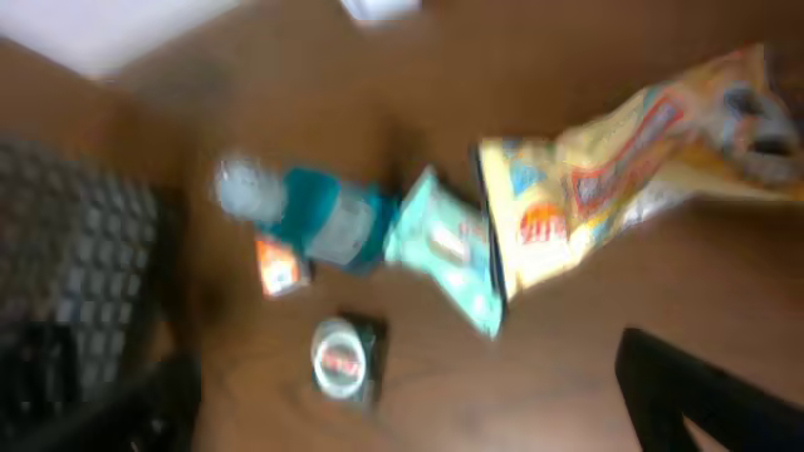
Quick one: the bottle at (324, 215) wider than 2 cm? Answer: yep
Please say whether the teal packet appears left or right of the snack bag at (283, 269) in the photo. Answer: right
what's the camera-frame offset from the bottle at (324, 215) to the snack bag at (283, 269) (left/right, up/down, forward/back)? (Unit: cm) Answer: left 6.1 cm; down 5.3 cm; forward 10.5 cm
